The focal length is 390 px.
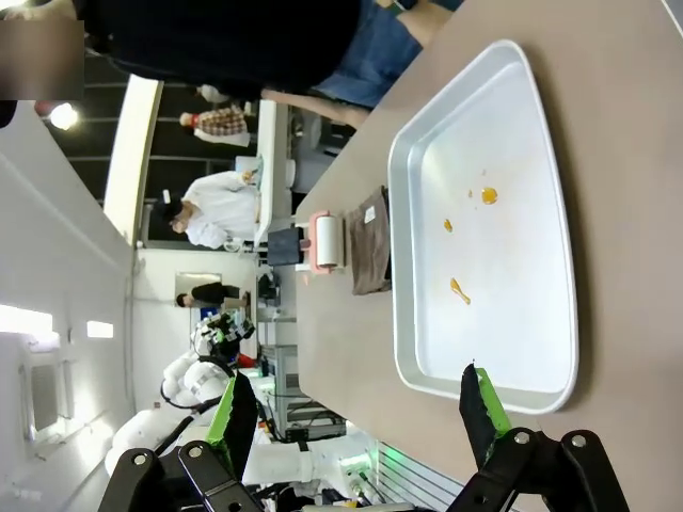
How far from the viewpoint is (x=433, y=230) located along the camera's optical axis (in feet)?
1.622

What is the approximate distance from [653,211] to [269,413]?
257.8cm

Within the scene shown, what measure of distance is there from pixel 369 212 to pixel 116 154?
18.562ft

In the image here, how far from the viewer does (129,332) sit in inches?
188.54

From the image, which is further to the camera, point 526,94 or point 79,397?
point 79,397

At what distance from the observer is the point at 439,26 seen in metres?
0.553

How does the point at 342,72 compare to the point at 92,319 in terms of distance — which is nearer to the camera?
the point at 342,72

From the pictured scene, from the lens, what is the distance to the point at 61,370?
2754mm

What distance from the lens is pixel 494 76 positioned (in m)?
0.367

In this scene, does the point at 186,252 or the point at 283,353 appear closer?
the point at 283,353

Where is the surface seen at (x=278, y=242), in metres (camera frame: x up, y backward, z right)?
(0.047, -0.864, -0.143)

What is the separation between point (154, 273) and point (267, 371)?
3.193m

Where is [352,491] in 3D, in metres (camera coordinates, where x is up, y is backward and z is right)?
(-0.622, -0.940, 0.030)

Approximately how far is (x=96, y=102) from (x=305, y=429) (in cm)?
550.7

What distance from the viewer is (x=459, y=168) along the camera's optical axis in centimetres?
44.2

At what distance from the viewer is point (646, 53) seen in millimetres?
192

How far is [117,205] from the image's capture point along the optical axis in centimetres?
490.1

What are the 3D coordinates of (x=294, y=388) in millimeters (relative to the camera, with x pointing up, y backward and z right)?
(-816, -2440, -311)

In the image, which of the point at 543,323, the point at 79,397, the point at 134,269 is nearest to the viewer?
the point at 543,323

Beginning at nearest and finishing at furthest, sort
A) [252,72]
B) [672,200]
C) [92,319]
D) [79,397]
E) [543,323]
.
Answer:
[672,200]
[543,323]
[252,72]
[79,397]
[92,319]

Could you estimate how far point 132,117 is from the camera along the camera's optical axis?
5074 mm

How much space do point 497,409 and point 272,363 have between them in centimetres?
254.4

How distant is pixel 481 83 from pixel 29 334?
319.5cm
